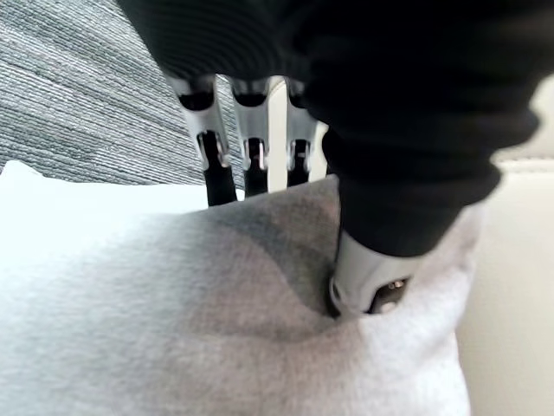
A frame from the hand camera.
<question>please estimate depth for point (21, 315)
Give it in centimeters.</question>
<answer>9.2 cm</answer>
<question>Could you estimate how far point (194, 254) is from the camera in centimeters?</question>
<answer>10.8 cm</answer>
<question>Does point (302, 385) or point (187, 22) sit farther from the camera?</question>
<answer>Point (302, 385)</answer>
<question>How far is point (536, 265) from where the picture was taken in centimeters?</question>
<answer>14.9 cm</answer>
